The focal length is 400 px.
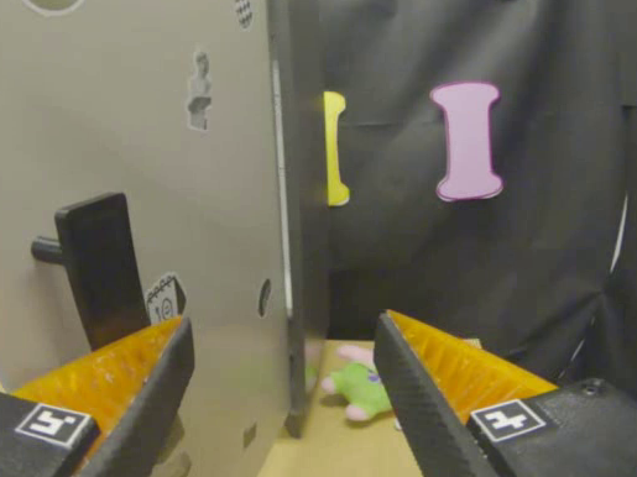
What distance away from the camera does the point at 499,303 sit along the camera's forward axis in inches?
39.50

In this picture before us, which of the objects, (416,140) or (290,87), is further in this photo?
(416,140)

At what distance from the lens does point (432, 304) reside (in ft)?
3.354

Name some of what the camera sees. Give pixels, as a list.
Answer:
- grey shoe cabinet door (99, 122)

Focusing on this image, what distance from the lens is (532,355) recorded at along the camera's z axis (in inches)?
41.43

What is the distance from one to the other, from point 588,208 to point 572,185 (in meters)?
0.087

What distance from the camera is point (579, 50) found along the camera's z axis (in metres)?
0.730

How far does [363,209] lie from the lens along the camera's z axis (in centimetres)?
94.1

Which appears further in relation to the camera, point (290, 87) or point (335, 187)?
point (335, 187)

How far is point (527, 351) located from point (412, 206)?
2.101ft

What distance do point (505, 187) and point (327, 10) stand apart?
2.071 feet

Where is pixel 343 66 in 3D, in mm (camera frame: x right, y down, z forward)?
(64, -438, 829)

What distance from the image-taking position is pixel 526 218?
90.9 centimetres

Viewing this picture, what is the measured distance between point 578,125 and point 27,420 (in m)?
1.073

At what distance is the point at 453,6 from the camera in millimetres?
748

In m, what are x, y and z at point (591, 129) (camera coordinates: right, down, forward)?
(0.683, -0.267, 0.798)

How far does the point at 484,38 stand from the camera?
0.766 metres

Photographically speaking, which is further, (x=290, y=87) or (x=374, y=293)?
(x=374, y=293)
